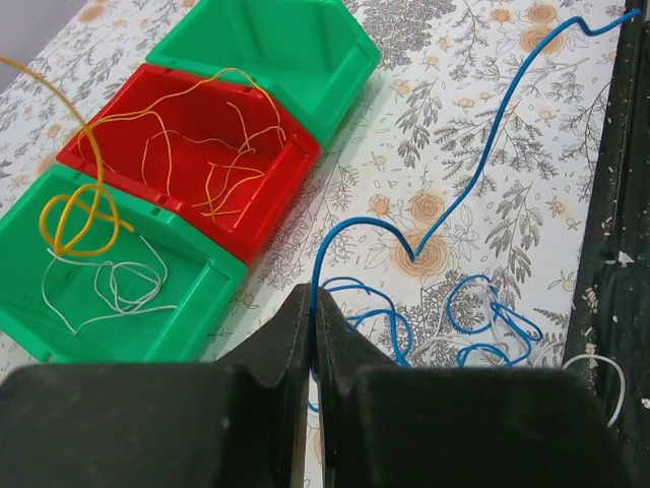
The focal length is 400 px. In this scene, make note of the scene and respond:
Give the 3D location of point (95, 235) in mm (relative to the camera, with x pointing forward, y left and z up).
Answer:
(369, 206, 11)

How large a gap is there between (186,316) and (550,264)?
26.2cm

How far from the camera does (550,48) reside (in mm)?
379

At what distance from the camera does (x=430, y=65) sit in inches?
15.75

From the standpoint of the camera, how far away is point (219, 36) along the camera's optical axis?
16.36 inches

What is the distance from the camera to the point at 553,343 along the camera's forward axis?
262 millimetres

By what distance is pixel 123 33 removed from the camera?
1.782 feet

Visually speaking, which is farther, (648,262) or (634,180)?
(634,180)

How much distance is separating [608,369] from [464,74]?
28.3 cm

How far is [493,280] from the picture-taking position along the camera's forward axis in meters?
0.288

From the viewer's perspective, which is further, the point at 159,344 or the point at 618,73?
the point at 618,73

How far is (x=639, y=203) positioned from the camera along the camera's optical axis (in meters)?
0.297

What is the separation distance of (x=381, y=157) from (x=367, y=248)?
9.3 cm

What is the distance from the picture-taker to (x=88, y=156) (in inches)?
13.03

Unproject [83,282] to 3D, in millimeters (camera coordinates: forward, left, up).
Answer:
(356, 210, -31)

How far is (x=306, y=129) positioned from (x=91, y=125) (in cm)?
18.1

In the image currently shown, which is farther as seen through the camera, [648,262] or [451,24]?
[451,24]

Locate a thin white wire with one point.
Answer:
(112, 291)
